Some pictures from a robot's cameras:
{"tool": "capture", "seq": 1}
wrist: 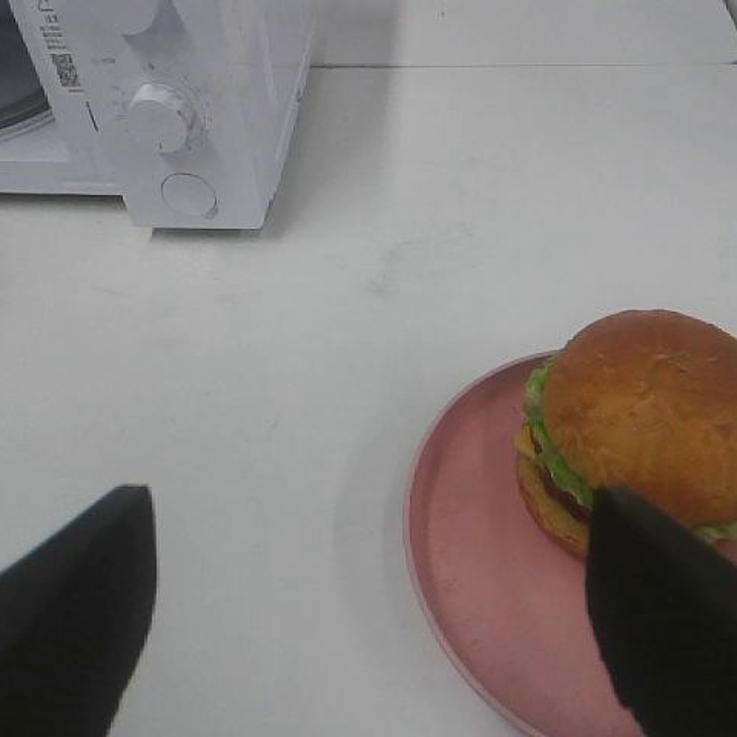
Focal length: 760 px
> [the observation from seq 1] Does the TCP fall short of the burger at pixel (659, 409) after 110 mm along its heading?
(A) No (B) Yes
(B) Yes
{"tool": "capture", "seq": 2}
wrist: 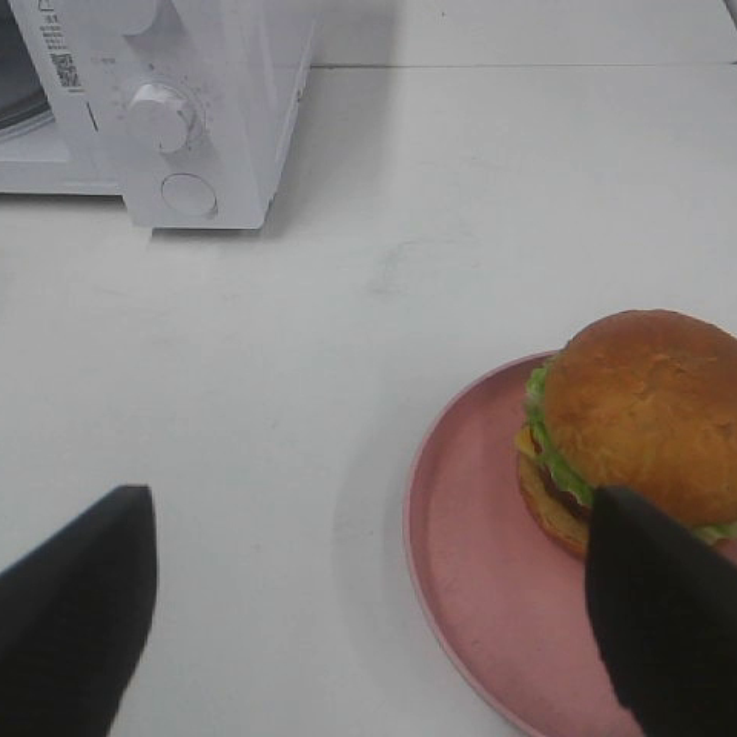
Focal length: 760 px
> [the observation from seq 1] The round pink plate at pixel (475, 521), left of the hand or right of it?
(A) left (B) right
(B) right
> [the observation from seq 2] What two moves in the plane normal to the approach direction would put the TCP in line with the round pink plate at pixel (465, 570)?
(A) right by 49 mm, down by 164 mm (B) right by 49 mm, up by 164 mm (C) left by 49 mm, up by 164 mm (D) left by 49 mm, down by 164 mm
(A) right by 49 mm, down by 164 mm
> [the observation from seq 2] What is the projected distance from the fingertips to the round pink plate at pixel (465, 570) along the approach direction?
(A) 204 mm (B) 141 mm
(A) 204 mm
